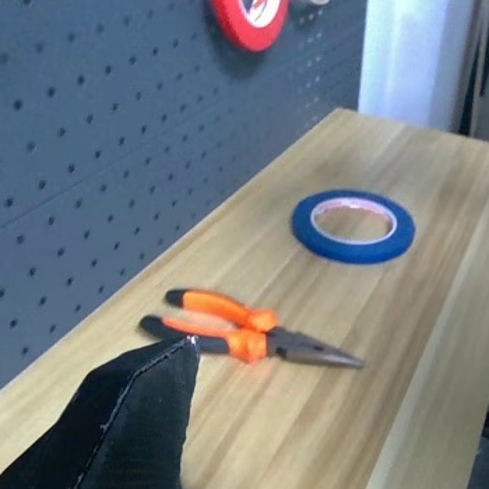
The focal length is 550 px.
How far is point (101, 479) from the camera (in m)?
0.06
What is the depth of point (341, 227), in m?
0.52
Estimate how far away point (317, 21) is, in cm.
60.5
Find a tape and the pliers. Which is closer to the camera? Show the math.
Tape: at (336, 247), depth: about 47.7 cm
Pliers: at (259, 337), depth: about 38.6 cm
Comparison: 38.6 < 47.7
Closer to the camera: pliers
